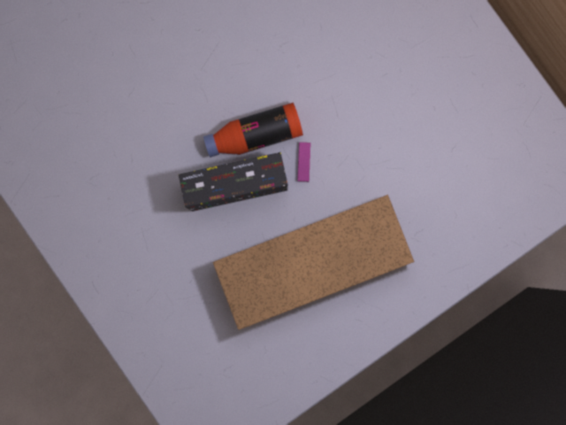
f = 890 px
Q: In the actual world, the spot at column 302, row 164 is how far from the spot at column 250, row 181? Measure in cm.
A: 10.8 centimetres.
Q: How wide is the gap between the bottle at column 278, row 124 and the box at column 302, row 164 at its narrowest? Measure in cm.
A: 0.7 centimetres.
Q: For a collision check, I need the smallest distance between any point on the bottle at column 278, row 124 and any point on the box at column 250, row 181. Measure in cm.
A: 1.6 centimetres.
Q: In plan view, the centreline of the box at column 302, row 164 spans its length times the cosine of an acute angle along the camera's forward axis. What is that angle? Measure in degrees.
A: 1 deg.
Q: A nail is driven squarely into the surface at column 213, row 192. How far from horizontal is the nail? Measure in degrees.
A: 90 deg.
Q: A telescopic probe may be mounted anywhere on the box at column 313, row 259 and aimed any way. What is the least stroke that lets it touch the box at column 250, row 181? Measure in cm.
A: 5.6 centimetres.
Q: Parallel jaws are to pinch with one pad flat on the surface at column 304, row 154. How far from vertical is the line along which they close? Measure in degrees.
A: 0 deg.
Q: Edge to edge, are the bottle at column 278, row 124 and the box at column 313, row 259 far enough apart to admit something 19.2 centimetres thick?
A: Nope.
